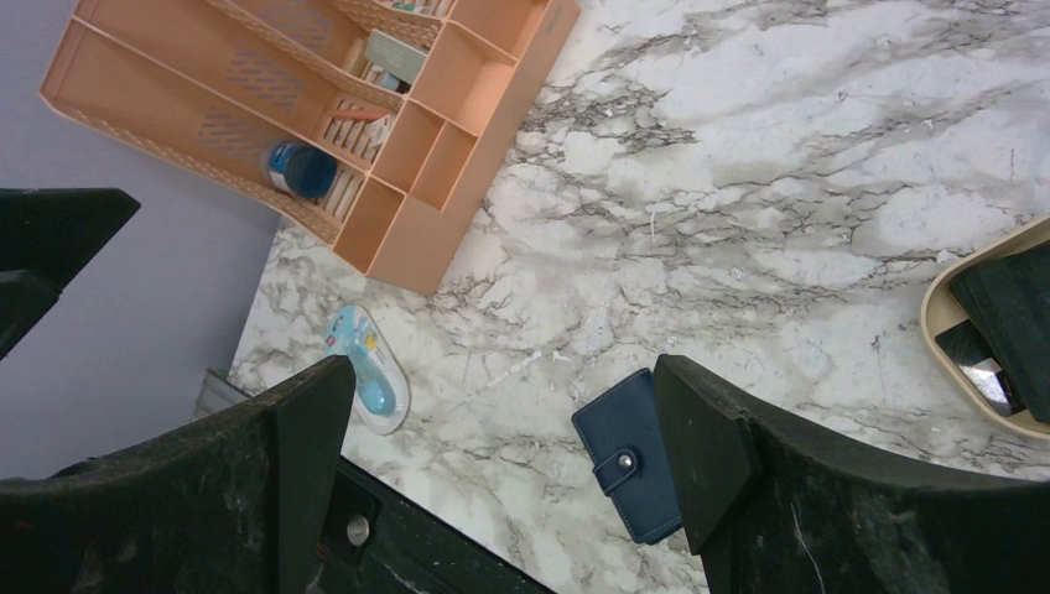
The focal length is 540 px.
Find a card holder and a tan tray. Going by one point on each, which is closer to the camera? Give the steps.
Card holder: pixel (618, 423), depth ≈ 40.2 cm
Tan tray: pixel (942, 316), depth ≈ 31.8 cm
Comparison: 31.8 < 40.2
Closer: tan tray
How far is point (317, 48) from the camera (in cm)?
64.4
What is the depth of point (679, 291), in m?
0.415
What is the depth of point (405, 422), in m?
0.537
